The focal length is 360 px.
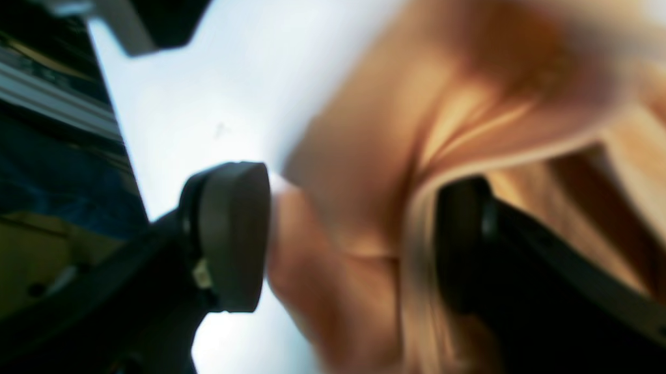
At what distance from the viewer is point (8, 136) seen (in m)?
0.68

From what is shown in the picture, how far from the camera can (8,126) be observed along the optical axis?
0.68 metres

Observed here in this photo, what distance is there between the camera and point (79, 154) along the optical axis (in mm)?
784

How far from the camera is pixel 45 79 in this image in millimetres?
676

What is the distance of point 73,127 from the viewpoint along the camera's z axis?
0.74 m

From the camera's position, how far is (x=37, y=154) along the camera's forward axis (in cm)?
72.1
